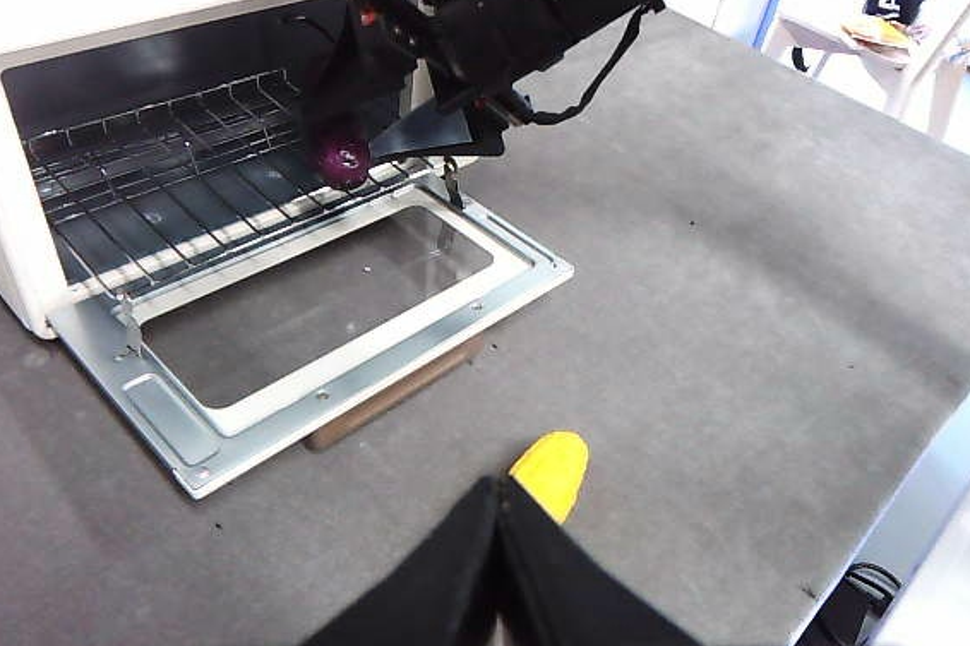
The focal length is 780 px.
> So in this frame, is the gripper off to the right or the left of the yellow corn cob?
left
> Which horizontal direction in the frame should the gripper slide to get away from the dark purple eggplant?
right
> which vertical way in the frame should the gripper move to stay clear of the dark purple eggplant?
down
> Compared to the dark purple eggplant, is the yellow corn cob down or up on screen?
down
